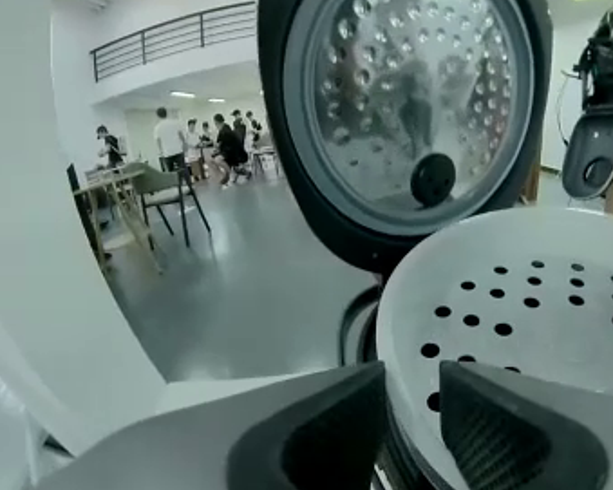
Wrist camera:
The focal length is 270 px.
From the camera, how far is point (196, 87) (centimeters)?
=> 513.6 cm.
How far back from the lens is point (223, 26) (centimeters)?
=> 464.9 cm.
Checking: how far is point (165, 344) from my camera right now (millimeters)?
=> 1543 mm.
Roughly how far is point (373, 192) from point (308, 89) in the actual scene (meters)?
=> 0.087 m.
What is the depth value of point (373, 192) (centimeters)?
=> 19.9 cm.
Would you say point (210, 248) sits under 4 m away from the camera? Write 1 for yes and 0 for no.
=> 1
